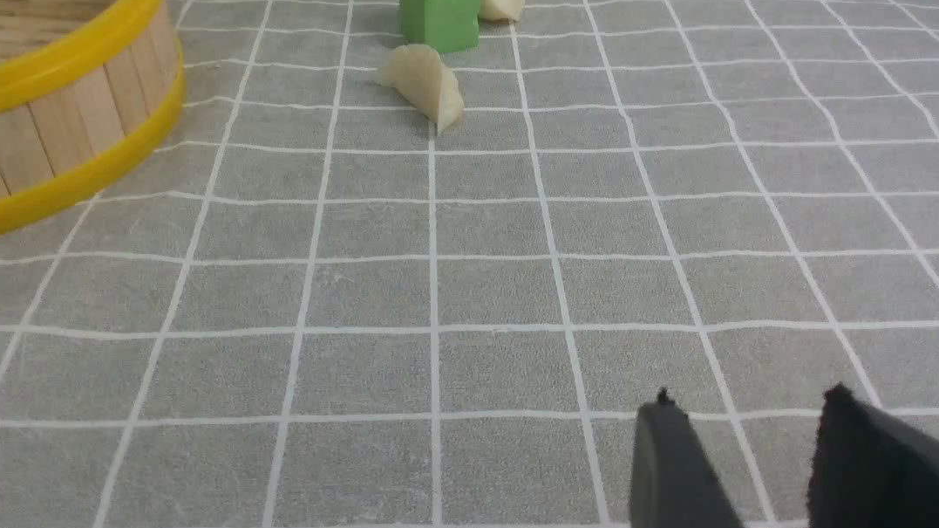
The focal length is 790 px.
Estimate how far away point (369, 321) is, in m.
0.291
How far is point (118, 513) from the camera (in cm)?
23.3
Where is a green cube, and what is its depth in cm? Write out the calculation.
Position in the image: (441, 0)
Edges: (400, 8), (479, 8)
Apparent size = 479 - 400 = 79 px
Real size: about 4.5 cm
Distance = focal length * real size / apparent size = 790 * 4.5 / 79 = 45.0 cm
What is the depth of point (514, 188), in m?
0.354
